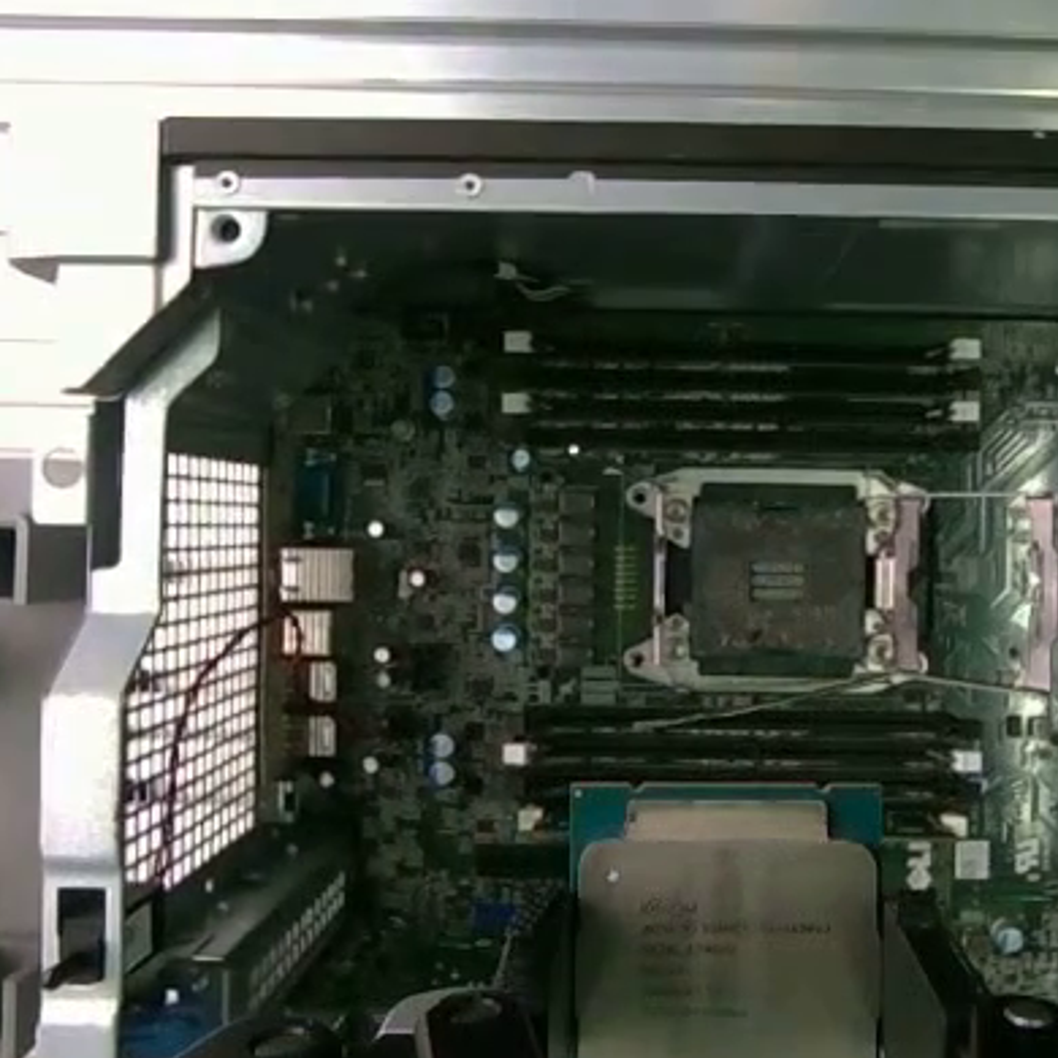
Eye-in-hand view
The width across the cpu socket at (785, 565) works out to 8.5 cm.
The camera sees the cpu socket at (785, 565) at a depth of 36.6 cm.
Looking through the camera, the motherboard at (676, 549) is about 36.7 cm away.
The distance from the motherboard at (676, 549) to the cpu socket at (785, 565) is 3.7 cm.
